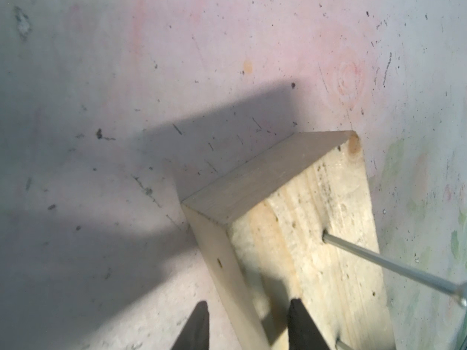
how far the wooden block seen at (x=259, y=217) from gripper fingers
about 1.4 inches
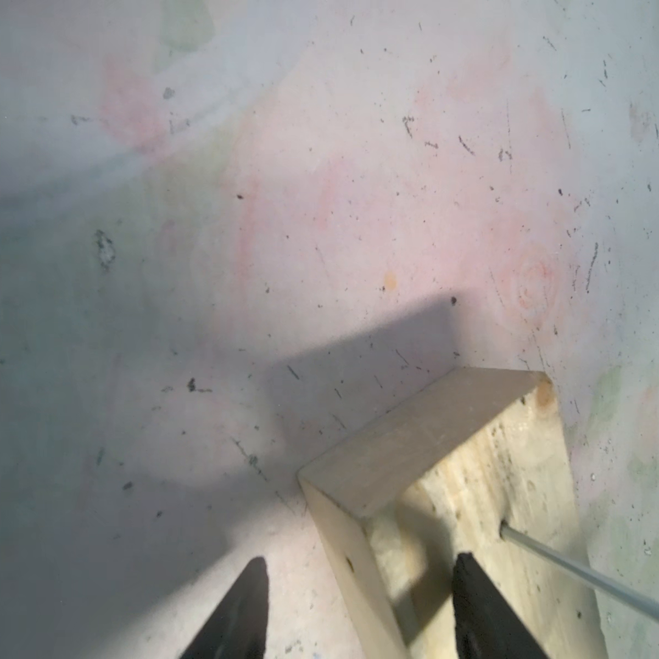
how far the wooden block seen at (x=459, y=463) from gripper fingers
about 1.4 inches
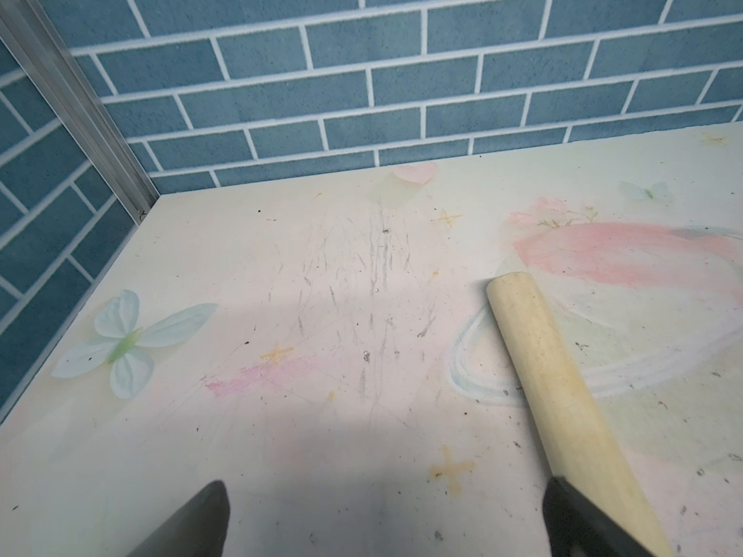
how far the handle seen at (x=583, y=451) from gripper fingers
about 4.4 inches
